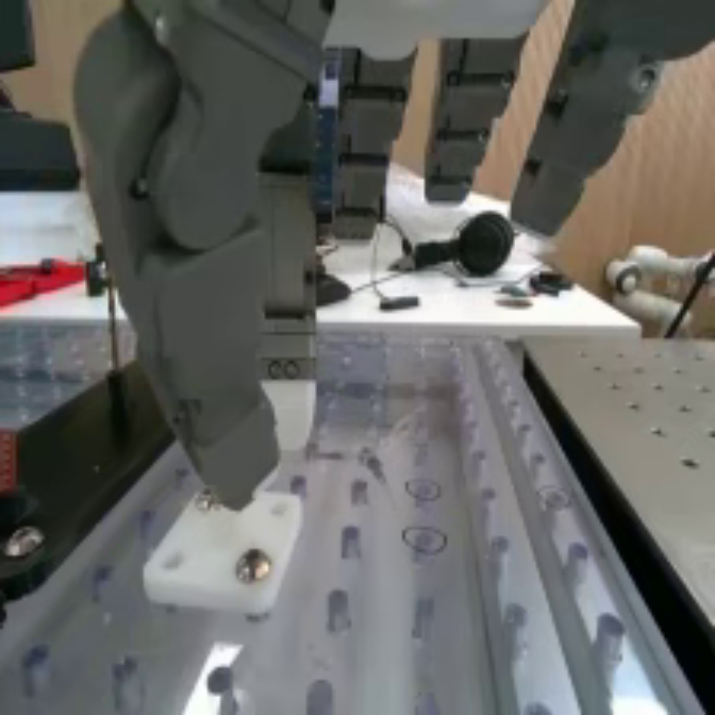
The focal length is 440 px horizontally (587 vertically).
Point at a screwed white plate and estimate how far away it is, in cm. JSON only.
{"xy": [205, 576], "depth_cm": 12.5}
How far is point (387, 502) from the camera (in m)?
0.165
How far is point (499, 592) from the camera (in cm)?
12.9
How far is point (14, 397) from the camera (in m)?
0.255
